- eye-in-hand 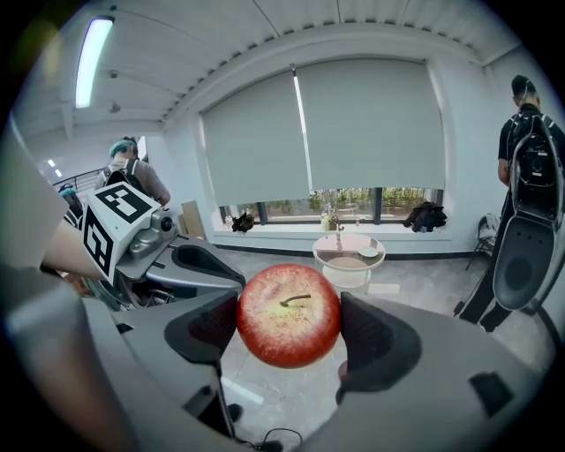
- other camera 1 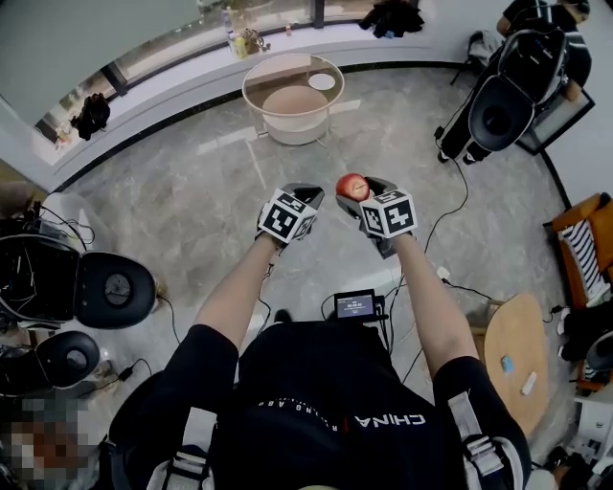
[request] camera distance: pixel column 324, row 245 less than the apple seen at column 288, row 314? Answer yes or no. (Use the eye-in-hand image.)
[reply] No.
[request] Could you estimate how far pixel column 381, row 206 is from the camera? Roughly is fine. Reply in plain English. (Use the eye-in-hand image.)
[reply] Seen from the camera, pixel column 381, row 206 lies at a depth of 1.7 meters.
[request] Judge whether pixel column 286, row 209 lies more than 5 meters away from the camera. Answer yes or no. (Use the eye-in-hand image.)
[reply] No.
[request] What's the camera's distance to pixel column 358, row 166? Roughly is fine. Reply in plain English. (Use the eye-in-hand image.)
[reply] The depth of pixel column 358, row 166 is 1.5 meters.
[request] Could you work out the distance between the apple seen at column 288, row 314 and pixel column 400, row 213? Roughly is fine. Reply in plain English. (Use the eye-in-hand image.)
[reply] The straight-line distance between the apple seen at column 288, row 314 and pixel column 400, row 213 is 2.3 meters.
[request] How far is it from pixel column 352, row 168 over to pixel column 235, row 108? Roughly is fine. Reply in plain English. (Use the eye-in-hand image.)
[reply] The estimated distance from pixel column 235, row 108 to pixel column 352, row 168 is 2.0 meters.
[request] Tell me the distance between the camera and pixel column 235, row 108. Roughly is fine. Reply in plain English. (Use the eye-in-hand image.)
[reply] The distance from the camera to pixel column 235, row 108 comes out to 1.7 meters.
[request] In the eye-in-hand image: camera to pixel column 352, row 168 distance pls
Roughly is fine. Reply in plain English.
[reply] Pixel column 352, row 168 is at a depth of 1.5 meters.
